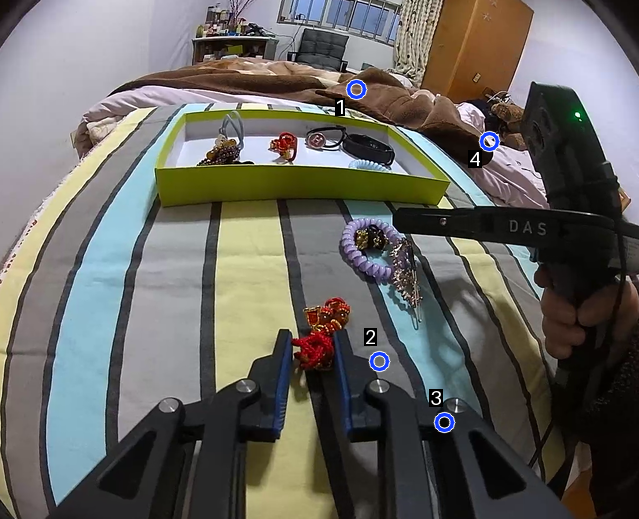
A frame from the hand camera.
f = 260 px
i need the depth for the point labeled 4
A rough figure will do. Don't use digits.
Seventy-eight centimetres
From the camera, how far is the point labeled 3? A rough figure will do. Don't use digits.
Six centimetres
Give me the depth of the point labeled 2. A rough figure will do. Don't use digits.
Twelve centimetres
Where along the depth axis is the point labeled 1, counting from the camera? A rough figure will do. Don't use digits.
Sixty-six centimetres
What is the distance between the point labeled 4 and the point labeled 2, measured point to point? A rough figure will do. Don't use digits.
One hundred seven centimetres
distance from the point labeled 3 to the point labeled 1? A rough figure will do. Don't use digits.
Eighty-four centimetres
